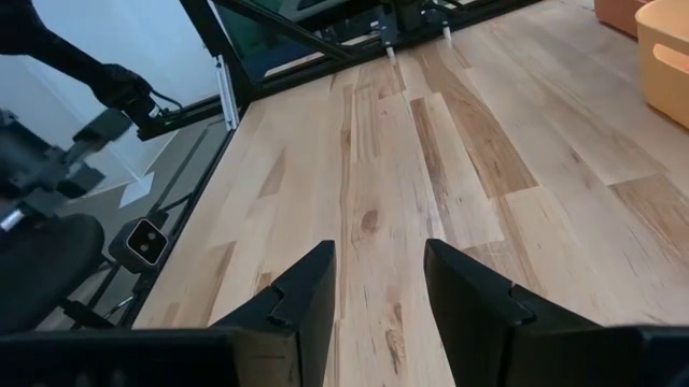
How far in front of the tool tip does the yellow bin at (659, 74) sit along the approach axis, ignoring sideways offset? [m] approx. 0.211 m
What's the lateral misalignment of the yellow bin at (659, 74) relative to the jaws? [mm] right by 248 mm
